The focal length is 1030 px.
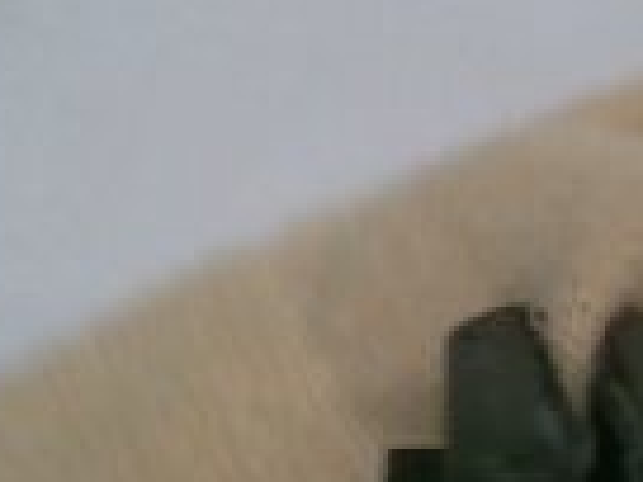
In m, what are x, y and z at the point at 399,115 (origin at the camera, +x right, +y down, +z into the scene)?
(0.014, -0.022, 0.184)

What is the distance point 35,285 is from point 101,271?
0.036ft

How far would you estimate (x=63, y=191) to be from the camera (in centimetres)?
18.8

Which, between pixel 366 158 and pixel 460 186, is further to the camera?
pixel 366 158

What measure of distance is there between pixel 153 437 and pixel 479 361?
0.197ft

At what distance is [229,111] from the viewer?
0.629 feet

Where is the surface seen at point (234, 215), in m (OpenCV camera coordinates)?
(-0.014, -0.004, 0.179)

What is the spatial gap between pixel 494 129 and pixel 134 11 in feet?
0.251

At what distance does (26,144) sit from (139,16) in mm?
34

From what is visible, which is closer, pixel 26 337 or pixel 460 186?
pixel 460 186

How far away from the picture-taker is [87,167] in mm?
190

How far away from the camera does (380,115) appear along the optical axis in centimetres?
18.4

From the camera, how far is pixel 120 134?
0.193 meters

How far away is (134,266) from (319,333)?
44 millimetres

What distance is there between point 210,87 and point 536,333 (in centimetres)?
10.3

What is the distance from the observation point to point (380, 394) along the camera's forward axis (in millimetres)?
132

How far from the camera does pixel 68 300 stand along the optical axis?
176 millimetres

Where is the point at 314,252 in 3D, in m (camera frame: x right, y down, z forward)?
(0.000, 0.002, 0.160)

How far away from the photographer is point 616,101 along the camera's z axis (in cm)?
16.5

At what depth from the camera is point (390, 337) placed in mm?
137
